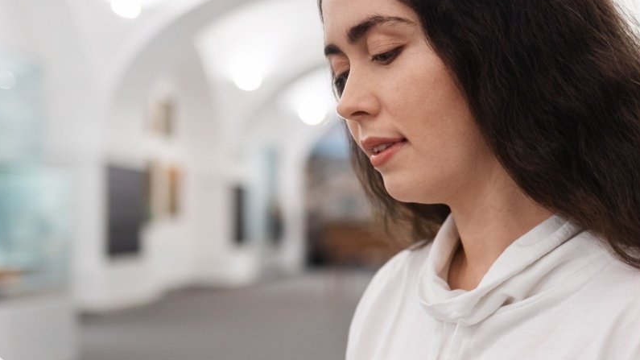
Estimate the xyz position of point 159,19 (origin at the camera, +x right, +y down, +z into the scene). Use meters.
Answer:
(-2.28, -2.27, 13.49)

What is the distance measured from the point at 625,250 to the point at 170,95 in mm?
17651

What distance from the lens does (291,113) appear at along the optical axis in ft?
84.4

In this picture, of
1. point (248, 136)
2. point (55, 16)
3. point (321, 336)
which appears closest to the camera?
point (321, 336)

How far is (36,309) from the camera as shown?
24.6ft

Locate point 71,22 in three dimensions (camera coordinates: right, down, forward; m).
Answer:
(-3.42, -2.15, 13.03)

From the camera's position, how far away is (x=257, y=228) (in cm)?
2391

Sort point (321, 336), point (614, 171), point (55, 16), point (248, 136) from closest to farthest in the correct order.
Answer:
1. point (614, 171)
2. point (321, 336)
3. point (55, 16)
4. point (248, 136)

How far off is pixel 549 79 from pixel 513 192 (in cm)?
19

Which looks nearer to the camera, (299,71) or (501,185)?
(501,185)

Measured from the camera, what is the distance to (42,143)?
13.4 m

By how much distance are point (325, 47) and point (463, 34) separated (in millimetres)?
242

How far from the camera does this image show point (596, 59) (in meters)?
1.25

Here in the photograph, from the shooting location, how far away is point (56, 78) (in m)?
13.4

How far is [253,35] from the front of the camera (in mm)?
19167

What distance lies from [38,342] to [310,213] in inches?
829

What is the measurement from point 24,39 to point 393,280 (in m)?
12.6

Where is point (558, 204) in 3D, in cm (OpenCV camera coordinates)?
(33, 3, 127)

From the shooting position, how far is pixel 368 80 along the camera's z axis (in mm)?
1292

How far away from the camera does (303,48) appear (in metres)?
20.0

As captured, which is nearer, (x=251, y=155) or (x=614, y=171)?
(x=614, y=171)

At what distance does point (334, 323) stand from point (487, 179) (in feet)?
36.0
